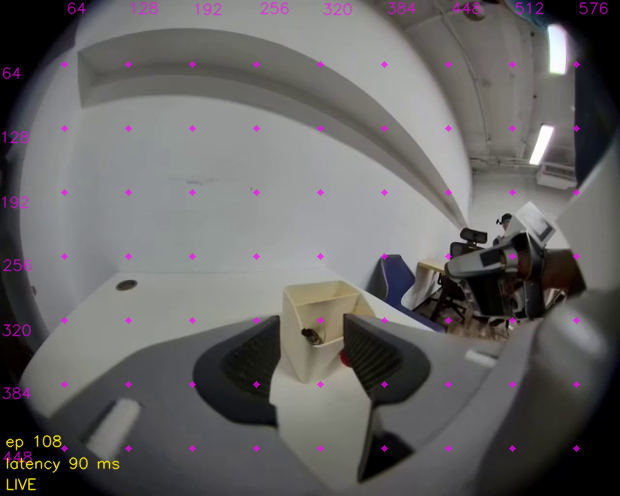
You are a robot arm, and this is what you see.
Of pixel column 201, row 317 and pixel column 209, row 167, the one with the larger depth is pixel column 209, row 167.
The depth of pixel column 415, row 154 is 685 millimetres.
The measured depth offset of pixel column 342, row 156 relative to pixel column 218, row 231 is 153 millimetres.
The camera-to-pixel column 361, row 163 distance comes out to 620 millimetres.
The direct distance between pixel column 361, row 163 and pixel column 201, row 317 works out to 801 millimetres.
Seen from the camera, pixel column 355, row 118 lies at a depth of 523 millimetres.
